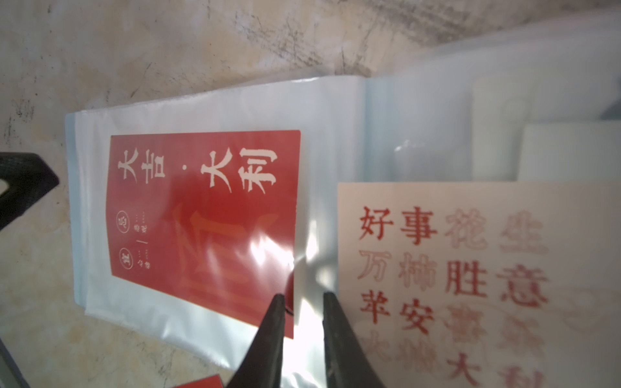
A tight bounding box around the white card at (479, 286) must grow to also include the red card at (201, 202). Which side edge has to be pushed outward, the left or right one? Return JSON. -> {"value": "left"}
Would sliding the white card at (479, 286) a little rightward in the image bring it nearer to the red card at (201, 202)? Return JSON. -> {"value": "no"}
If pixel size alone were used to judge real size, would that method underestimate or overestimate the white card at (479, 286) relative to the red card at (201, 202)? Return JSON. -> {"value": "overestimate"}
